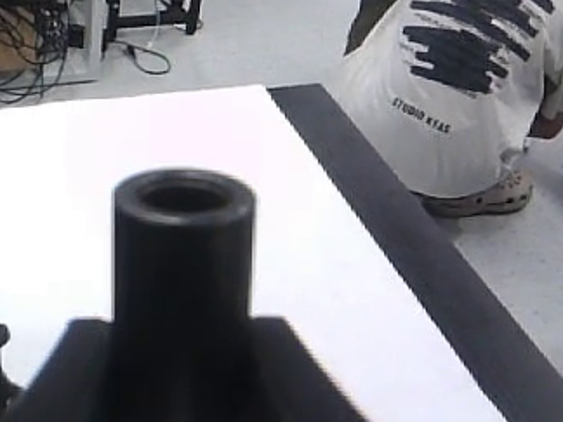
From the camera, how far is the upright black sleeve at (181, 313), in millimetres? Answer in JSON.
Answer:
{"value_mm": 104}
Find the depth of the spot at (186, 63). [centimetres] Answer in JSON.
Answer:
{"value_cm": 225.0}
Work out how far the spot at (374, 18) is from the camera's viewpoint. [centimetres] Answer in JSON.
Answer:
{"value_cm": 178.5}
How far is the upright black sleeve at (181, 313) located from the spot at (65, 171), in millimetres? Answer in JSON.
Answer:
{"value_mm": 693}
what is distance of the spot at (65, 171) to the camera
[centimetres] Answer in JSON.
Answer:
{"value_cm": 77.0}
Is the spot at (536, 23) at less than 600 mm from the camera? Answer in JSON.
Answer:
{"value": false}
